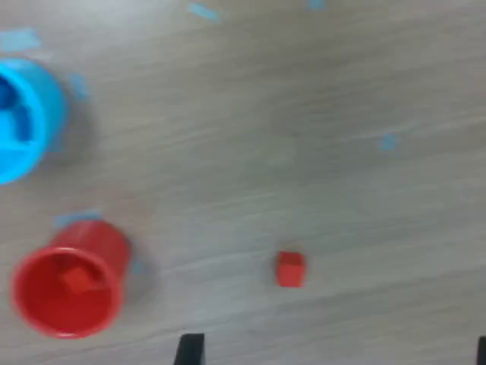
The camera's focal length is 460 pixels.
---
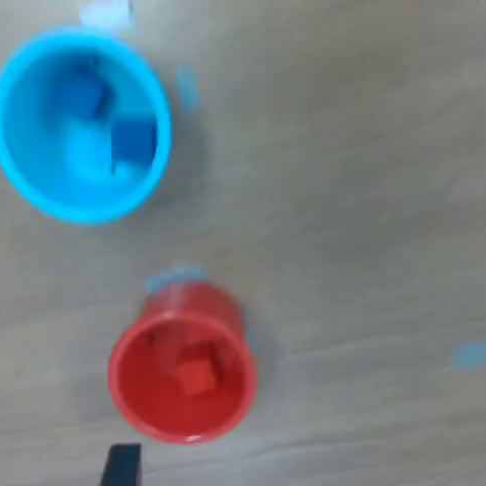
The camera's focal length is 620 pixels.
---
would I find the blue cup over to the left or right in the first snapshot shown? left
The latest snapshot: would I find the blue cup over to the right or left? left
